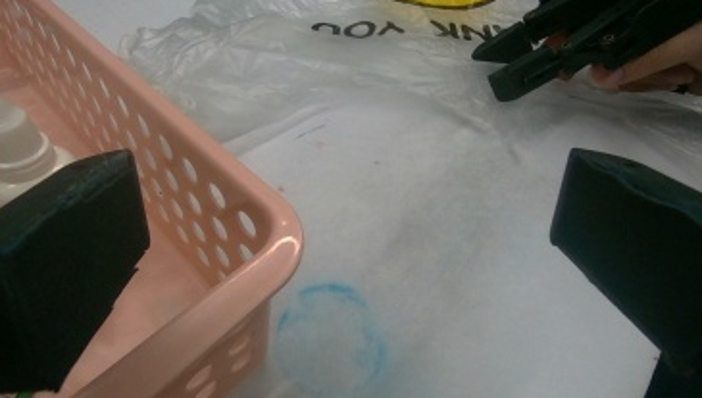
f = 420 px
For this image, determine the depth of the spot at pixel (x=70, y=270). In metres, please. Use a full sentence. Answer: The estimated depth of the spot at pixel (x=70, y=270) from the camera is 0.060 m.
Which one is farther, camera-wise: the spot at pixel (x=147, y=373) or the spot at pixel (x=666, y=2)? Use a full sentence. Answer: When the spot at pixel (x=147, y=373) and the spot at pixel (x=666, y=2) are compared by camera distance, the farther is the spot at pixel (x=666, y=2).
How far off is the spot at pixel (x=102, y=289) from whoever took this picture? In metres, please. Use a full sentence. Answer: The spot at pixel (x=102, y=289) sits 0.068 m from the camera.
